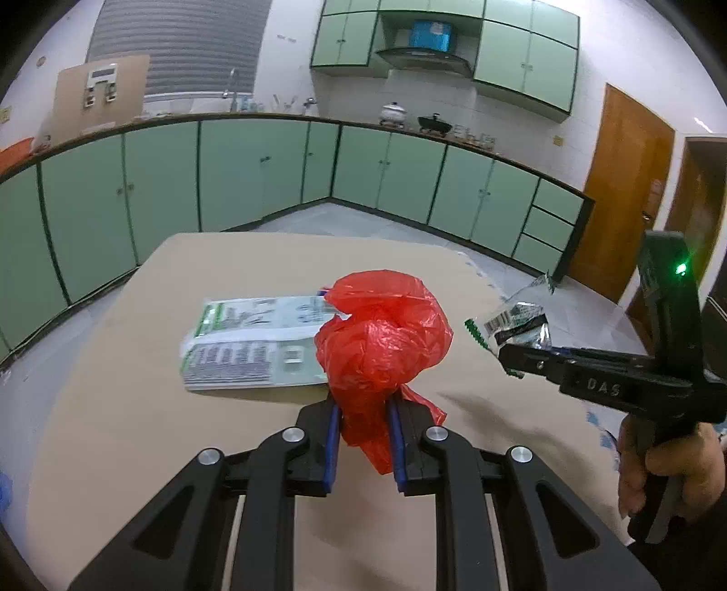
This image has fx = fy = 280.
The 3D distance between pixel (524, 166) and pixel (249, 85) comes to 7.1 ft.
Of the two, pixel (418, 137) and pixel (231, 98), the one nearest the camera is pixel (231, 98).
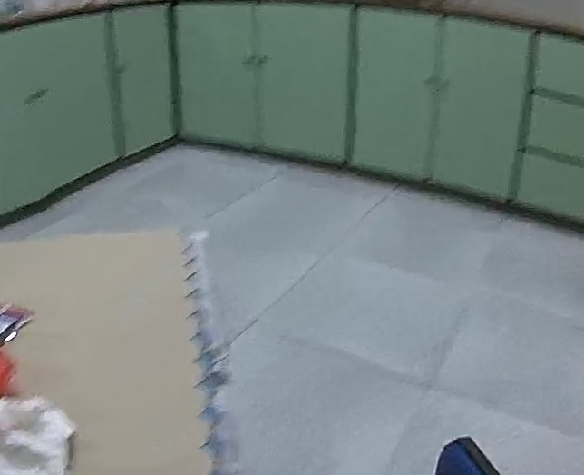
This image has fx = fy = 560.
The 3D distance between pixel (158, 117) and pixel (252, 126) comes to 1.5 ft.
Of the two, pixel (178, 146) and pixel (70, 38), the one nearest the camera is pixel (70, 38).
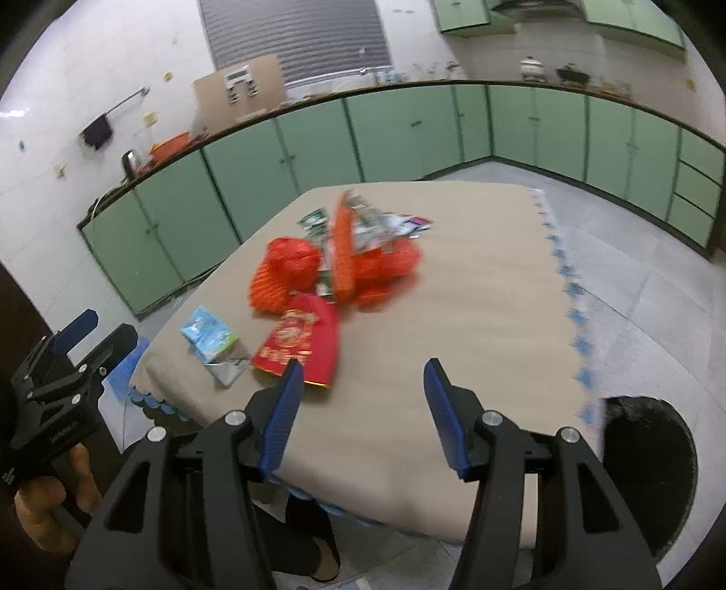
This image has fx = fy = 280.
The 3D distance between pixel (399, 381) and pixel (373, 65) comes to 8.0 ft.
Of the two, pixel (373, 65) and pixel (306, 128), the one nearest the camera is pixel (306, 128).
